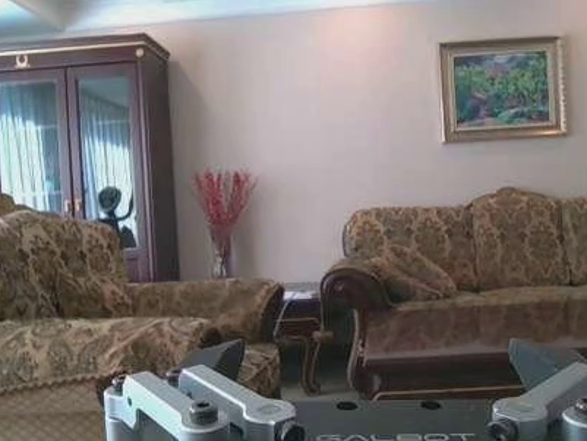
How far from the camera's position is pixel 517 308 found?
2217 mm

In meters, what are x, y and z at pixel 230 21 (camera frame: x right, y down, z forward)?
(-0.410, -1.313, 3.849)

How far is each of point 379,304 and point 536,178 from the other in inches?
59.42

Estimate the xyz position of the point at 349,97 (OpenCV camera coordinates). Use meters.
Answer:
(0.364, -0.798, 3.735)

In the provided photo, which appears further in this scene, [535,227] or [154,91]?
[154,91]

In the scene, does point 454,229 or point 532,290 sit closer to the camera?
point 532,290

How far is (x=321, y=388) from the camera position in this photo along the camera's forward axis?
2.884 metres

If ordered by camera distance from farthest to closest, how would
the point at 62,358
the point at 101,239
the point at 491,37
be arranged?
the point at 491,37
the point at 101,239
the point at 62,358

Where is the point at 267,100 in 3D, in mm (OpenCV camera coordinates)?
(-167, -785, 3810)

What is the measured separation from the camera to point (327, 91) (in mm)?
3756

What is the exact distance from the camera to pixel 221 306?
2325 millimetres

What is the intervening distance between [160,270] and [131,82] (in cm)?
112.7

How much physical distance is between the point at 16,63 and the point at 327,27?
190.2cm

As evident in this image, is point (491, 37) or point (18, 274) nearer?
point (18, 274)

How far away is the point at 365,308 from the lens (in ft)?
9.234

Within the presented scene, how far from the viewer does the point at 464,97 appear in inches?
142.53

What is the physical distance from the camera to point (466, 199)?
362.6 centimetres

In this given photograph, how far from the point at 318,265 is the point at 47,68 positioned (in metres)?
2.029

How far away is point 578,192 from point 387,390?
8.362ft

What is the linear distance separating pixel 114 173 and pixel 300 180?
3.729 feet

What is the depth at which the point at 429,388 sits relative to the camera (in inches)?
62.69

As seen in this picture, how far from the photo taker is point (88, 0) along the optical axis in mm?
3981

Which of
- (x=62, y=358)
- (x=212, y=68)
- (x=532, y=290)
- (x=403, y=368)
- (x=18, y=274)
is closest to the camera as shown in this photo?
(x=62, y=358)
